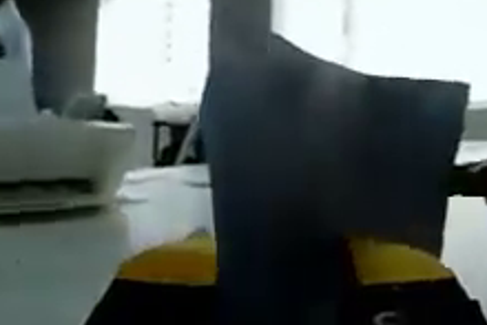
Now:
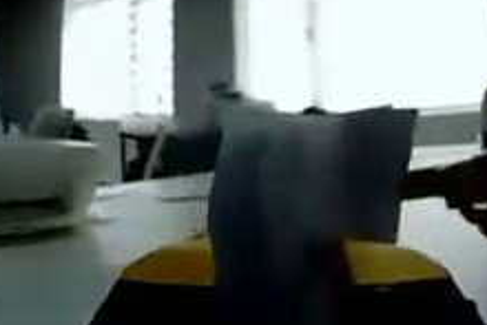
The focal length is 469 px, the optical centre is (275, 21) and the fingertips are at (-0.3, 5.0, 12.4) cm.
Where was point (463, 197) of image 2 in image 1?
out of view
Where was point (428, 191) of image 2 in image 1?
[466, 187]
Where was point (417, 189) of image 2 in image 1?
[459, 184]
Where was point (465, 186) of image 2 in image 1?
out of view
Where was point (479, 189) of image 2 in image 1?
out of view
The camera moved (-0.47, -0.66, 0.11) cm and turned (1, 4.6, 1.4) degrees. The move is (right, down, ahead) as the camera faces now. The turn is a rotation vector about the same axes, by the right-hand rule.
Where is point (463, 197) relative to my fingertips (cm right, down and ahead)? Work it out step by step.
In image 1: out of view, so can't triangulate
Estimated depth: about 32.2 cm
Right of the camera: about 14.5 cm
Down from the camera: about 13.6 cm
From the fingertips = (right, down, depth) - fingertips = (14.5, 13.6, 32.2) - (-0.3, 5.0, 12.4) = (14.8, 8.6, 19.8) cm
Between the fingers? no
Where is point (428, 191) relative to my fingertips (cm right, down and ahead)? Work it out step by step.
In image 1: (466, 187)
Lens distortion: too large to triangulate
Estimated depth: about 32.7 cm
Right of the camera: about 11.7 cm
Down from the camera: about 13.0 cm
From the fingertips = (right, down, depth) - fingertips = (11.7, 13.0, 32.7) - (-0.3, 5.0, 12.4) = (12.0, 8.0, 20.3) cm
Between the fingers? no
